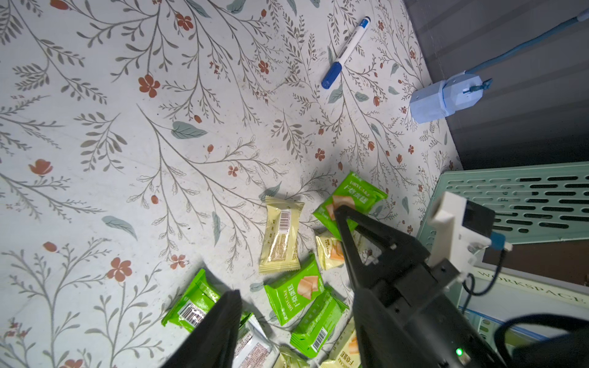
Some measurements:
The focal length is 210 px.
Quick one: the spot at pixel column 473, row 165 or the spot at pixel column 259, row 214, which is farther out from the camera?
The spot at pixel column 473, row 165
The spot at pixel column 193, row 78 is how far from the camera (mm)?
~219 mm
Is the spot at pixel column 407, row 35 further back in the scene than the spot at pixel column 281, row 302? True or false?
True
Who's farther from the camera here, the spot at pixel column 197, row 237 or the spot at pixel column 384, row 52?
The spot at pixel column 384, row 52
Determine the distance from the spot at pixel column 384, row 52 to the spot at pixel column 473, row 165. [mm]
~357 mm
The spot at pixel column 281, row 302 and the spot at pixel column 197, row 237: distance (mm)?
~120 mm
